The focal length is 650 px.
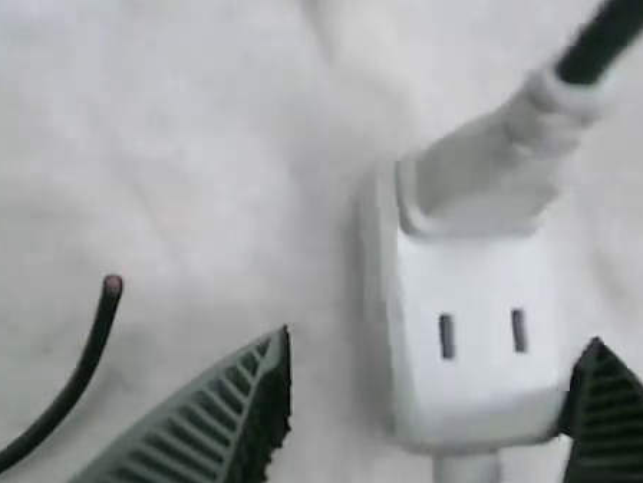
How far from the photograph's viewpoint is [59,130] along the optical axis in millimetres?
125

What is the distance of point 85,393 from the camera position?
140 millimetres

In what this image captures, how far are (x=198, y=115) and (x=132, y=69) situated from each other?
0.015 meters

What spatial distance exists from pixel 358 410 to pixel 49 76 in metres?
0.091

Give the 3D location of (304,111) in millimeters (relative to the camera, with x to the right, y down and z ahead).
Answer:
(-3, -25, 123)

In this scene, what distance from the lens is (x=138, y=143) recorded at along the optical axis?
0.124m

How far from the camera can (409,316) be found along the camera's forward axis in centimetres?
11.2

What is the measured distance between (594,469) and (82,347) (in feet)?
0.326

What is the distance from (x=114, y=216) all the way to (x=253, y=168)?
0.029 meters

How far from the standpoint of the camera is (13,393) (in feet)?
0.462

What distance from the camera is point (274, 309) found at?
0.133 meters

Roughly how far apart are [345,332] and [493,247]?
0.119 feet

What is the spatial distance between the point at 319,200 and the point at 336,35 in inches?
1.23

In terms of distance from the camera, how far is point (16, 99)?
0.406 feet

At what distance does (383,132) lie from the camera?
0.123m

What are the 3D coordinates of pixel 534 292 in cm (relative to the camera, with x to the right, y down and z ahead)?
(3.8, 0.9, 11.6)

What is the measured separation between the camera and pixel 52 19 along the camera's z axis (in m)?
0.120

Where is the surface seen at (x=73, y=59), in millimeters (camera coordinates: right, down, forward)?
(-47, -34, 122)
